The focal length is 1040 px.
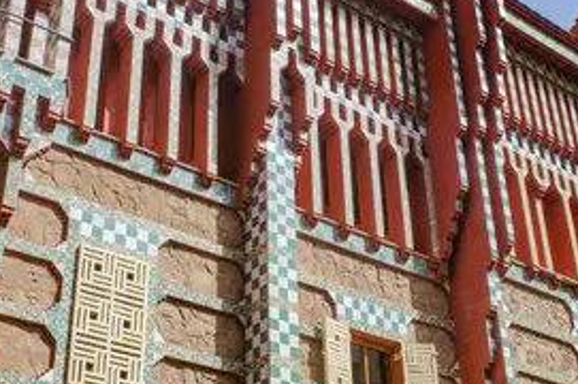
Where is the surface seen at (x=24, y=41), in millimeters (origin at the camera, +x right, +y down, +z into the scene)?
(-2989, -1702, 11707)

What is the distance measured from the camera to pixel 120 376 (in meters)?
10.8

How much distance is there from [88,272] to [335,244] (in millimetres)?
3822

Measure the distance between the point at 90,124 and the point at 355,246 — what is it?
13.3 feet

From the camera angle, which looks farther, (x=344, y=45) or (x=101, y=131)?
(x=344, y=45)

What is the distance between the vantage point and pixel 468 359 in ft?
46.9

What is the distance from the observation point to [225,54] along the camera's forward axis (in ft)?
45.4

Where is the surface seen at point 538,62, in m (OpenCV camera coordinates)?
(4.45, -2.30, 18.28)

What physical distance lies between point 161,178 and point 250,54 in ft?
8.38

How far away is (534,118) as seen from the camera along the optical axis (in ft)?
57.2

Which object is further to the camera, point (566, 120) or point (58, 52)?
point (566, 120)

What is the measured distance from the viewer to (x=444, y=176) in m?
15.3

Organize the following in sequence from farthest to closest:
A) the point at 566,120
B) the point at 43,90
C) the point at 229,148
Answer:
the point at 566,120
the point at 229,148
the point at 43,90

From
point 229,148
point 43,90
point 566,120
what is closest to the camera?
point 43,90

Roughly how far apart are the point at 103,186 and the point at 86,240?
750 millimetres

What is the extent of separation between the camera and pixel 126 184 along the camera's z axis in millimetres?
12016

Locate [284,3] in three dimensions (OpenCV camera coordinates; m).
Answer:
(-0.06, -2.57, 13.98)

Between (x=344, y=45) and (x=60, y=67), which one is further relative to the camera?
(x=344, y=45)

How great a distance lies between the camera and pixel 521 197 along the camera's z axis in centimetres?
1628

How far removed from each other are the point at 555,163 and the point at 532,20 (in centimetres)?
255

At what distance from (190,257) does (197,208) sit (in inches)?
26.1

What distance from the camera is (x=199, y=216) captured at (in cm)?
1252

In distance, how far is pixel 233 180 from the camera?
13.3 m
